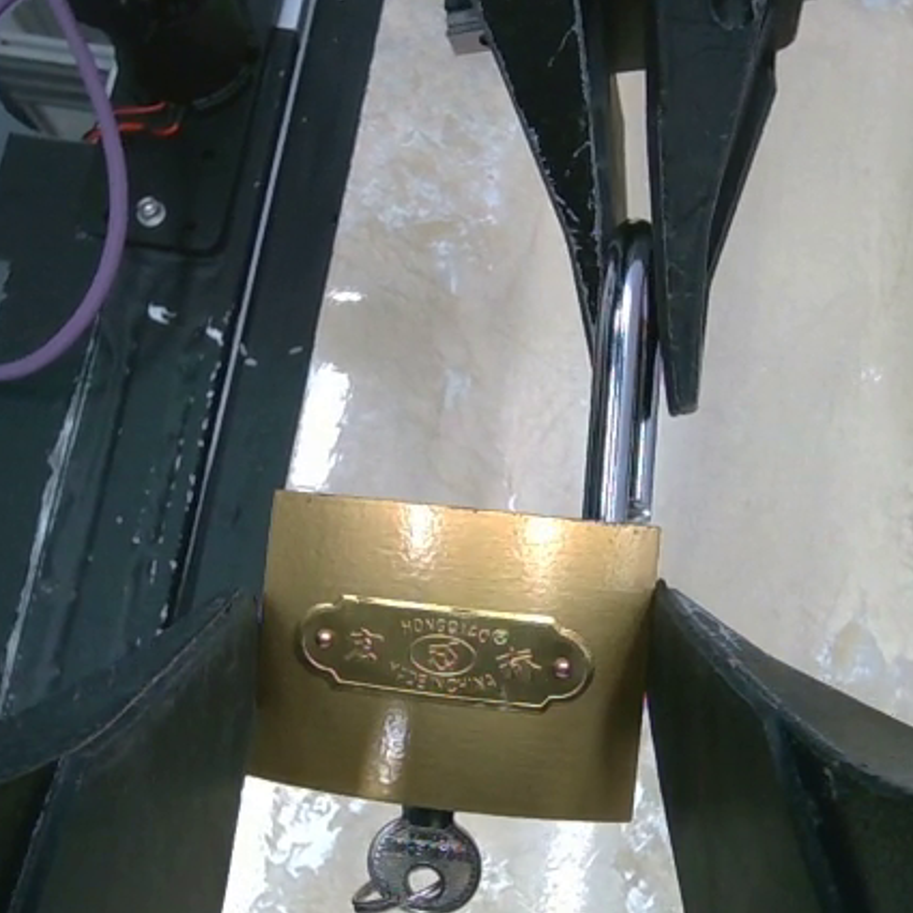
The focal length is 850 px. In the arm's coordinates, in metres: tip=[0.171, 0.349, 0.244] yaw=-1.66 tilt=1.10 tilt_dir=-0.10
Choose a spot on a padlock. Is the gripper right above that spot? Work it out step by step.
Padlock: at (456, 654)
Spot straight below the gripper: (453, 606)
Offset right in the image: about 0.001 m
Offset up in the image: about -0.009 m
Image right, in the arm's axes = (cos(yaw), sin(yaw)) = (cos(-1.66), sin(-1.66)) = (-0.089, -0.996)
Image up, in the arm's axes = (-sin(yaw), cos(yaw)) = (0.996, -0.089)
Move = offset right * image right + offset up * image up = 0.001 * (-0.089, -0.996) + (-0.009) * (0.996, -0.089) = (-0.009, 0.000) m
Goal = tip + move = (0.171, 0.349) + (-0.009, 0.000) = (0.162, 0.349) m
Length of the move = sqrt((-0.009)^2 + 0.000^2) = 0.009 m
Lined up (within 0.02 m)? 0.009 < 0.02, so yes
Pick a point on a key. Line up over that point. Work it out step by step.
Key: at (413, 862)
Spot straight below the gripper: (453, 606)
Offset right in the image: about -0.006 m
Offset up in the image: about -0.043 m
Image right, in the arm's axes = (cos(yaw), sin(yaw)) = (cos(-1.66), sin(-1.66)) = (-0.089, -0.996)
Image up, in the arm's axes = (-sin(yaw), cos(yaw)) = (0.996, -0.089)
Move = offset right * image right + offset up * image up = -0.006 * (-0.089, -0.996) + (-0.043) * (0.996, -0.089) = (-0.042, 0.010) m
Goal = tip + move = (0.171, 0.349) + (-0.042, 0.010) = (0.129, 0.359) m
Length of the move = sqrt((-0.042)^2 + 0.010^2) = 0.043 m
Lined up already (within 0.02 m)? 0.043 >= 0.02, so no
